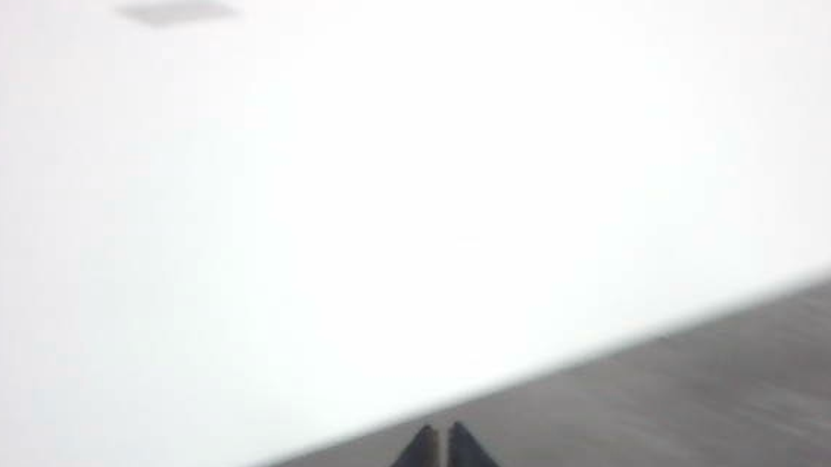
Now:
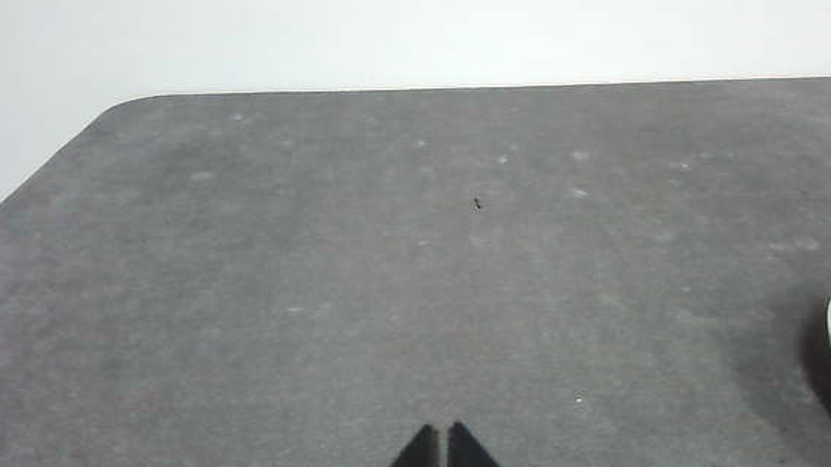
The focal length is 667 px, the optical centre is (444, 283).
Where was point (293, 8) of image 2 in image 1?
[113, 441]
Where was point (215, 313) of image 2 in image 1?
out of view
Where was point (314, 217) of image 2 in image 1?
out of view
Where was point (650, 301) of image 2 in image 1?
out of view
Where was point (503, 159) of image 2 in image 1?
out of view
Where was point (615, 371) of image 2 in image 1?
out of view
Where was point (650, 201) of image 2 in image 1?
out of view
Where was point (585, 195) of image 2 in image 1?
out of view
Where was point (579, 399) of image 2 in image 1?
out of view
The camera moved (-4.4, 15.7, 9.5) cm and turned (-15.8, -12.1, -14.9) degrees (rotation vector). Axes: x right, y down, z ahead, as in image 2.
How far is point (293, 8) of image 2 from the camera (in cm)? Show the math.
Match in image 1: (113, 441)
Lens distortion: small
With the camera's turn undone = (113, 441) rotated by (15.8, 12.1, 14.9) degrees = (272, 186)
Parallax in y = 186 - 8 = 178 px
Pixels from centre = 186 - 283 = -97 px
Depth = (focal length * move down - pixels from centre * move ahead) / parallax = (667 * 15.7 - (-97) * 9.5) / 178 = (10471.9 - (-921.5)) / 178 = 11393.4 / 178 = 64.0 cm
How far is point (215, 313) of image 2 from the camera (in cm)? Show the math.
Match in image 1: out of view, so can't triangulate
Depth by eye ~ 36.1 cm
